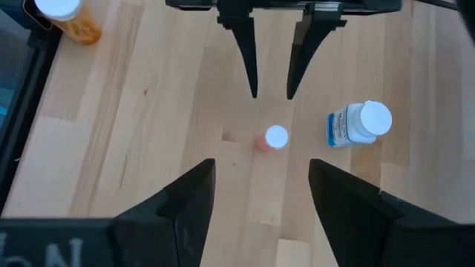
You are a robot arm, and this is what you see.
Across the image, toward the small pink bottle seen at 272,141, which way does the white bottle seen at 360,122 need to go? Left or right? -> Left
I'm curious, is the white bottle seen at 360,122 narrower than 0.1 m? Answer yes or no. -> Yes
